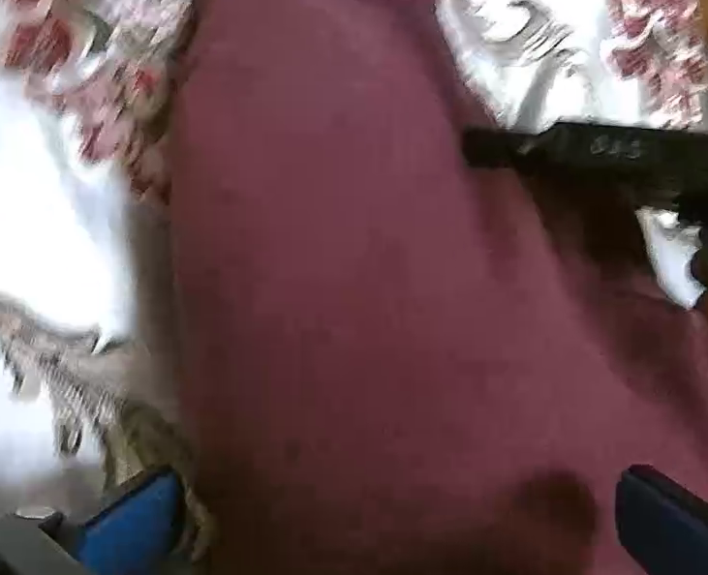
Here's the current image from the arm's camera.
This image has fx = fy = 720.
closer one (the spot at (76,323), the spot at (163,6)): The spot at (76,323).
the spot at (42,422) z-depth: 0.159 m.
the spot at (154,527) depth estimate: 0.132 m.
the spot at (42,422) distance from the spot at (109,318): 0.037 m.
